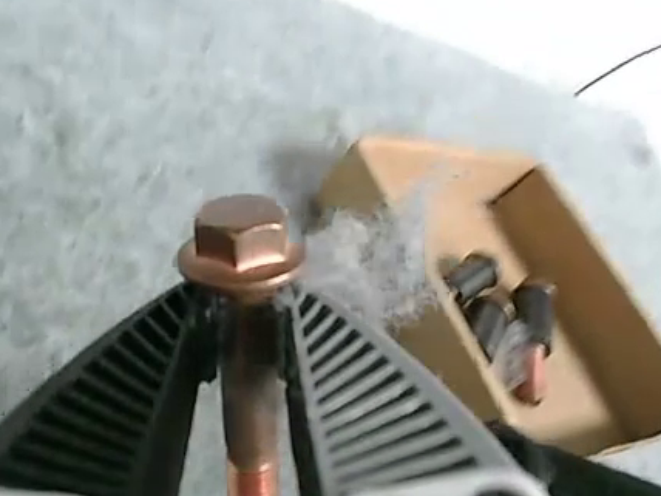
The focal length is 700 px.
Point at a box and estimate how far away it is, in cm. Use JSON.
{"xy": [620, 393], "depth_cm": 35.2}
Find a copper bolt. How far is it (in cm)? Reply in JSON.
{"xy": [240, 254], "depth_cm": 11.5}
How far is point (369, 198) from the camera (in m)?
0.294
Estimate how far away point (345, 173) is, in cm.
30.5
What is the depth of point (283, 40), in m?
0.424
